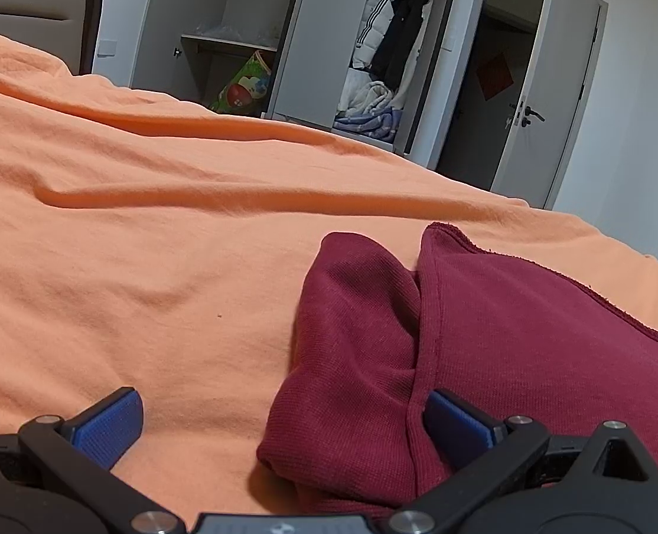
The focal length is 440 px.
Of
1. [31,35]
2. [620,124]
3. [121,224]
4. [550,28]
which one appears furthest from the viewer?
[620,124]

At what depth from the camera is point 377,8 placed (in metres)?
2.584

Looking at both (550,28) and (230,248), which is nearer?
(230,248)

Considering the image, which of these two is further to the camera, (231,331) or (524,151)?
(524,151)

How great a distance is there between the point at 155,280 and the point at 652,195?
9.178 feet

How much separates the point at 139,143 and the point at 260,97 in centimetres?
264.6

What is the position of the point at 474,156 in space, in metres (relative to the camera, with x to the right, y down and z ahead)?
(1.351, -1.020, 3.832)

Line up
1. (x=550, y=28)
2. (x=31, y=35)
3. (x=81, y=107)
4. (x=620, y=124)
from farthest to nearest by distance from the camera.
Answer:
(x=620, y=124), (x=550, y=28), (x=31, y=35), (x=81, y=107)

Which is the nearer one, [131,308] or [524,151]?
[131,308]

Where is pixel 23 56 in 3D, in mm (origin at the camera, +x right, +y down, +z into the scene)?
(-491, -362, 536)

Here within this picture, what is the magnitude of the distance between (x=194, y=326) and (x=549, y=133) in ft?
8.880

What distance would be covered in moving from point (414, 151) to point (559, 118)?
0.980 meters

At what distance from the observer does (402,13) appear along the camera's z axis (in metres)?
2.580

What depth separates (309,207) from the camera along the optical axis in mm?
326

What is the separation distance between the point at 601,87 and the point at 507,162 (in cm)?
120.0

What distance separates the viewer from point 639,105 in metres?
2.306

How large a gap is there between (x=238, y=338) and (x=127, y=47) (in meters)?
2.747

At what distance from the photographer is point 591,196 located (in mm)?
2667

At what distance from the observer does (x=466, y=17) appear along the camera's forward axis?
239.6 centimetres

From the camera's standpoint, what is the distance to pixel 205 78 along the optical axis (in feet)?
10.919

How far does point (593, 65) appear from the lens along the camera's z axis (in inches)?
92.61

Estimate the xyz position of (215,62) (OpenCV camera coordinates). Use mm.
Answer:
(-899, -1710, 3276)

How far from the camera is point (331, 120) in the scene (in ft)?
8.922
